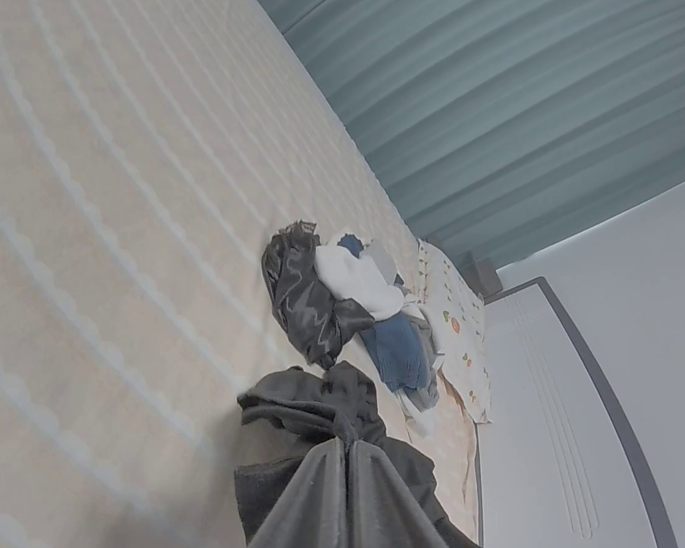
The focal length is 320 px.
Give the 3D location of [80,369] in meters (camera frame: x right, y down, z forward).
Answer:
(-0.202, 0.072, 0.197)

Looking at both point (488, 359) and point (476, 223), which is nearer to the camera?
point (488, 359)

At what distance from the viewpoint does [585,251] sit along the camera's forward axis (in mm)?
1337

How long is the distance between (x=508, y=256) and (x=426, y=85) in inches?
39.98

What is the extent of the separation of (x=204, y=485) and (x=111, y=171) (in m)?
0.326

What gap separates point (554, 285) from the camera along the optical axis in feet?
4.190

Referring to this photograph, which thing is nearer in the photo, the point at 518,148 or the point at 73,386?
the point at 73,386

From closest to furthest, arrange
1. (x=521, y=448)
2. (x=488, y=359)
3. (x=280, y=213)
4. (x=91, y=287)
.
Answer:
1. (x=91, y=287)
2. (x=280, y=213)
3. (x=521, y=448)
4. (x=488, y=359)

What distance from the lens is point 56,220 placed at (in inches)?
8.69

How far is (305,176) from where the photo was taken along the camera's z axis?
707mm

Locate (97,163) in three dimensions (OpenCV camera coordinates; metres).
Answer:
(-0.257, -0.118, 0.275)

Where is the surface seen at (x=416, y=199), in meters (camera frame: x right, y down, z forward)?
(0.395, -0.398, 1.661)

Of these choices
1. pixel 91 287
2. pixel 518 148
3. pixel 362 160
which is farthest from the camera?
pixel 518 148

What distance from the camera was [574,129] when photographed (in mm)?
1289

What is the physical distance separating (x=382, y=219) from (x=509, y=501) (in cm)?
93.4

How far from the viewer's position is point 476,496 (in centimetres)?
69.4

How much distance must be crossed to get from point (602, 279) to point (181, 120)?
1.508 m

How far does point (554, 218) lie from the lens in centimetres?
152.3

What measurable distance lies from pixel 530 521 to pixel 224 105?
1.113m

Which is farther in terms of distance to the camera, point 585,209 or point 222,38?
point 585,209

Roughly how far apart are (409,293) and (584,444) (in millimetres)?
624

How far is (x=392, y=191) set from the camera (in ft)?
5.470

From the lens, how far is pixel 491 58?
1.257 m
